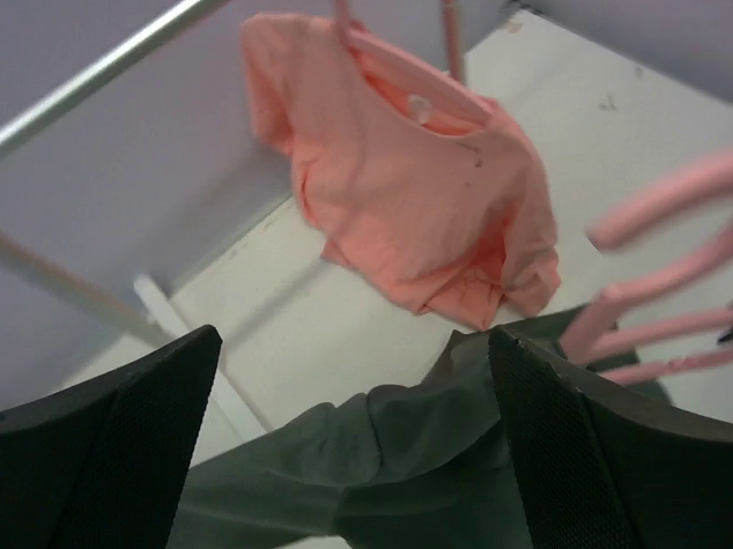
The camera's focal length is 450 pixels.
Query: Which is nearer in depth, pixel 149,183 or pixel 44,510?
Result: Pixel 44,510.
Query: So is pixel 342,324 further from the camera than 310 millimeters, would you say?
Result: Yep.
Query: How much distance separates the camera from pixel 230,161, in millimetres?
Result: 678 millimeters.
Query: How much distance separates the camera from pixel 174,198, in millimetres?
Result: 666 millimeters.
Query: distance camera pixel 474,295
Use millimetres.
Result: 601 millimeters.
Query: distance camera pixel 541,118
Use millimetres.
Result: 735 millimeters.
